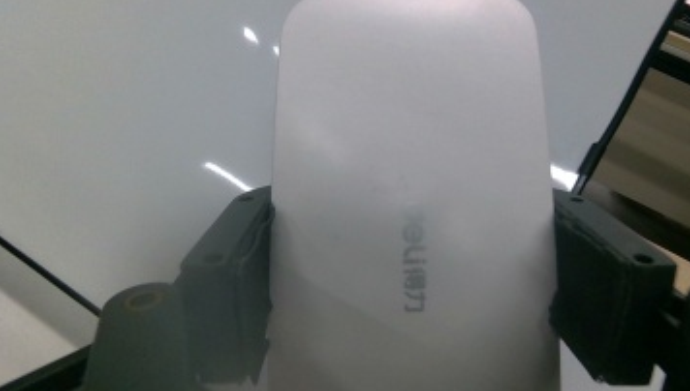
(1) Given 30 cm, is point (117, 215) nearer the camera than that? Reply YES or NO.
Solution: YES
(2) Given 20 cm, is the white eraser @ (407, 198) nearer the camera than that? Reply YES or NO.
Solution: YES
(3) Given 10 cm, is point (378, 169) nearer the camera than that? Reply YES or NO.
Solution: YES
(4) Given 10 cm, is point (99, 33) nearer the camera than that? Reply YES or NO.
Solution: NO
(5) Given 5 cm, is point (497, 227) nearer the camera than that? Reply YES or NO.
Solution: NO
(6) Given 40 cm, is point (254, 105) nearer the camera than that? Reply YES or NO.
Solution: YES
